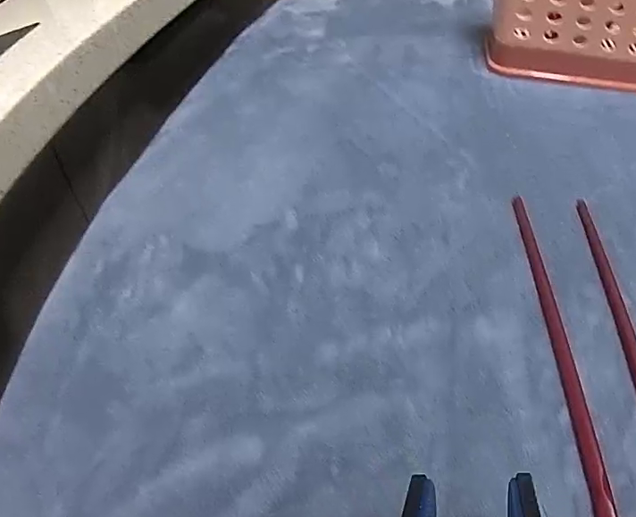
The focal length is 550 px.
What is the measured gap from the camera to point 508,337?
205mm

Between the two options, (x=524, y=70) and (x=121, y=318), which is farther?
(x=524, y=70)

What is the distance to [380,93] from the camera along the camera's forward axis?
0.341 meters

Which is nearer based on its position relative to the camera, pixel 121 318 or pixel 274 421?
pixel 274 421

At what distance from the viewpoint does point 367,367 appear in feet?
0.678

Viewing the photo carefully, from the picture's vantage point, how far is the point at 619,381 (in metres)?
0.182

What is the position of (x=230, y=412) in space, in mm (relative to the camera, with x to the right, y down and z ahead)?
(-36, 57, 204)

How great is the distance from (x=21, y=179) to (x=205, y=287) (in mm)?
179

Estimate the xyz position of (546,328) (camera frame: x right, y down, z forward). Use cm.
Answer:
(9.0, 2.7, 20.4)

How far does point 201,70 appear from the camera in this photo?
1.773 feet

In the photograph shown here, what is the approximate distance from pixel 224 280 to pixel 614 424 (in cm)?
17.7

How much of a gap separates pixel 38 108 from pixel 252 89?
14.7 centimetres

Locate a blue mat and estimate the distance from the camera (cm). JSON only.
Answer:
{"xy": [255, 302], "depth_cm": 24.0}

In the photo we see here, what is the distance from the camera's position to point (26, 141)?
1.026 ft

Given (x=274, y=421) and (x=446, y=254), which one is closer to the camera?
(x=274, y=421)

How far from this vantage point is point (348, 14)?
0.439m

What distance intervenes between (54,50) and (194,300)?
25.0 cm

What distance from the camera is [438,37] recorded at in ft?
1.279
